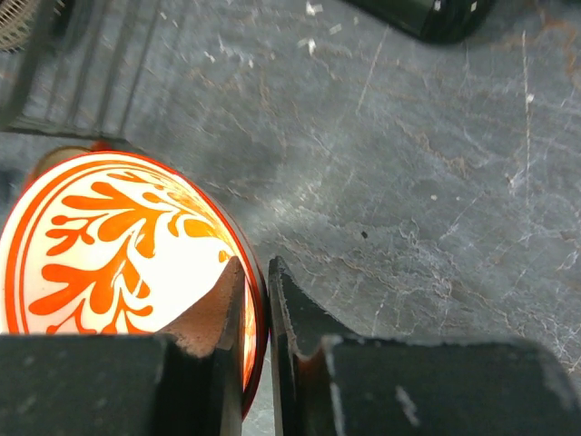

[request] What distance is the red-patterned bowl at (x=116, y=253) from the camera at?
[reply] 0.173 m
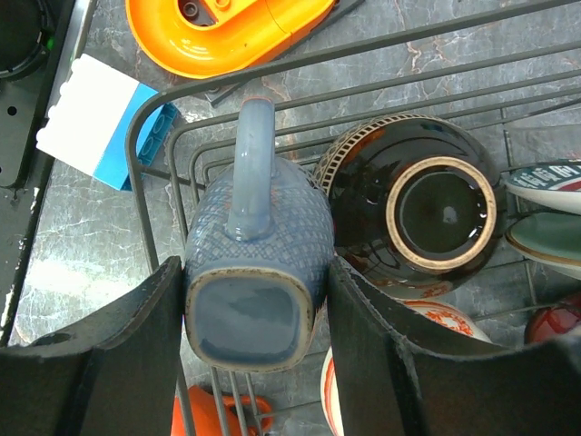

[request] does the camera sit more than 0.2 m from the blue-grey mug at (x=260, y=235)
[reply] No
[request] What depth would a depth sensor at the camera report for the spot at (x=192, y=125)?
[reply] 0.185 m
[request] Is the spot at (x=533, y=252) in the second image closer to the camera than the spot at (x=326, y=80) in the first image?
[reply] Yes
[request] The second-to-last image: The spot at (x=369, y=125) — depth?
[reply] 0.236 m
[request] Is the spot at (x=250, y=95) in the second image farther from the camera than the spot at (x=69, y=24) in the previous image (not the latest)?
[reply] No
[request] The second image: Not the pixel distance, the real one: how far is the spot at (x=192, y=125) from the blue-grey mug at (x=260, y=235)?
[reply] 0.084 m
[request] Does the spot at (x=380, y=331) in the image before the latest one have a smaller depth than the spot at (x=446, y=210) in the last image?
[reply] No
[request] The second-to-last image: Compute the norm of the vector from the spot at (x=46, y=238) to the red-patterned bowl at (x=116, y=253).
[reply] 0.030 m
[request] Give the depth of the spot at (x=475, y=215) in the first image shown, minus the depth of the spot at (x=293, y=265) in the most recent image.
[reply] 0.090 m
